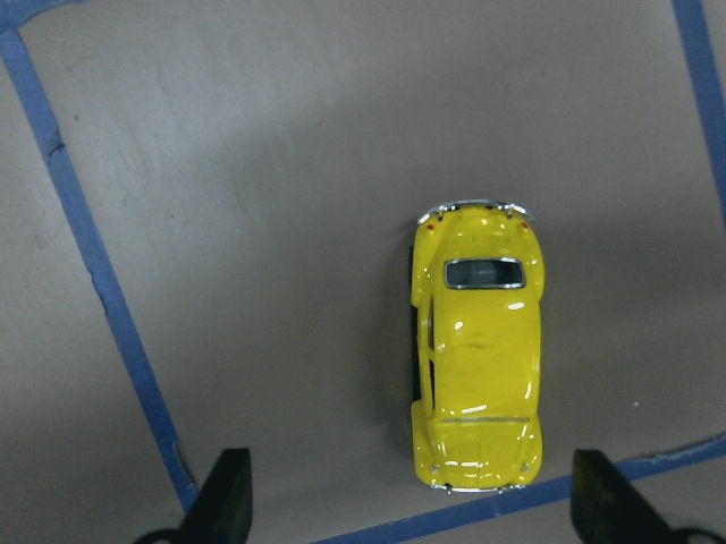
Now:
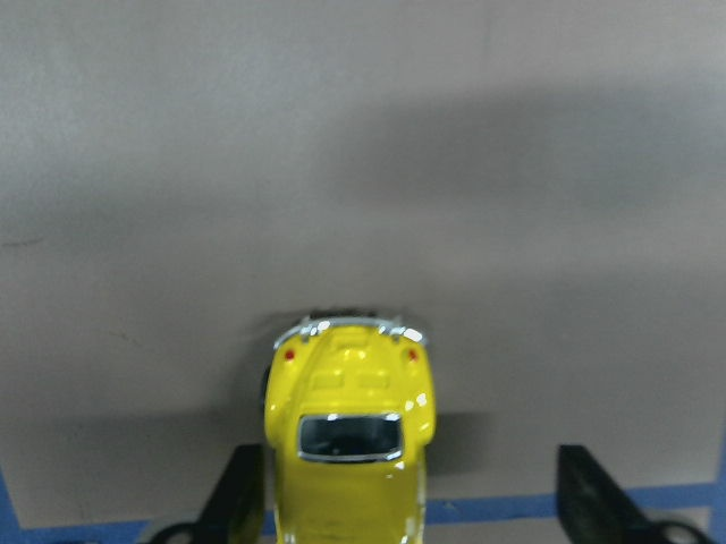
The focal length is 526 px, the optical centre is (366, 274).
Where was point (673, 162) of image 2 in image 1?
out of view
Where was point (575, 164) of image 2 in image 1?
out of view
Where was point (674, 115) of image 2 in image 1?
out of view
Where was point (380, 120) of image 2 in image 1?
out of view
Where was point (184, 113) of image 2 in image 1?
out of view
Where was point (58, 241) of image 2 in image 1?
out of view
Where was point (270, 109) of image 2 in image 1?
out of view
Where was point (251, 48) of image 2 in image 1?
out of view
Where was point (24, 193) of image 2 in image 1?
out of view
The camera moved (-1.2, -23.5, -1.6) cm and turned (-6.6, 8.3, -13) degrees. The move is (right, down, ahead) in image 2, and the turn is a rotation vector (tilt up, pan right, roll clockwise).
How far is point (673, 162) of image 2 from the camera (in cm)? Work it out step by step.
Same point in image 1: out of view, so can't triangulate
Depth by eye ≈ 15.4 cm
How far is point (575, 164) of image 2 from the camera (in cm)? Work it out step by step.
Same point in image 1: out of view, so can't triangulate
Depth by eye ≈ 15.3 cm
